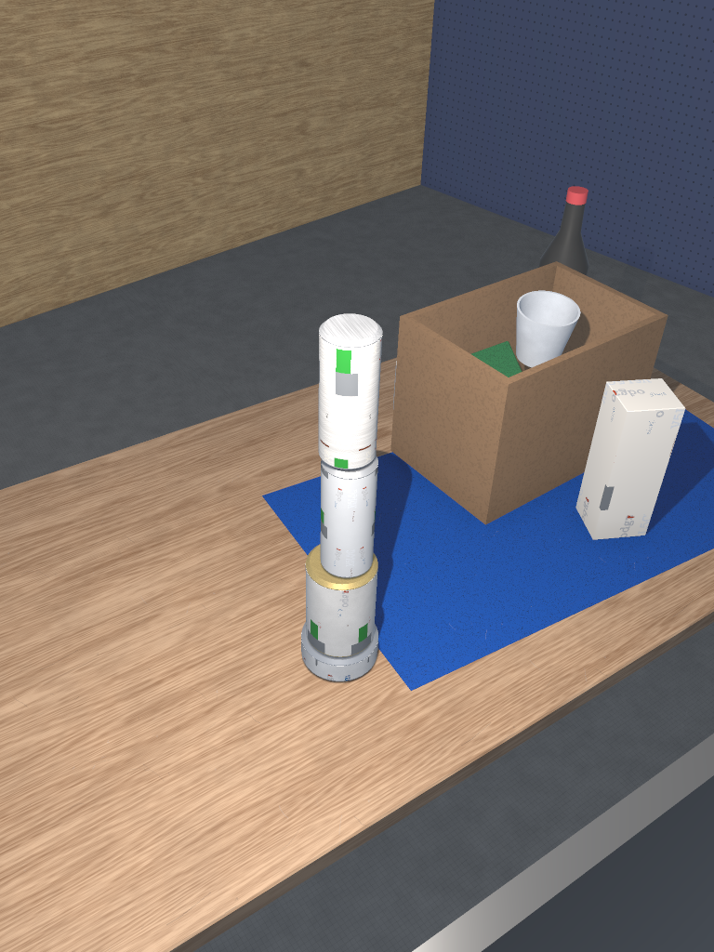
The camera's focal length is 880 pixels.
* **extra camera distance the point at [583, 35] compared to the can located at [339, 608] (cm):** 268.6
* **the point at [369, 629] ↔ the can located at [339, 608] distance (cm):** 6.2
* **the box located at [628, 456] depth (cm):** 106.4
* **3D dist the box located at [628, 456] to the point at [509, 508] (cm):** 18.2
* **the cup located at [540, 337] camera distance (cm):** 116.1
* **larger camera distance the point at [359, 896] or the point at [509, 508]:** point at [359, 896]
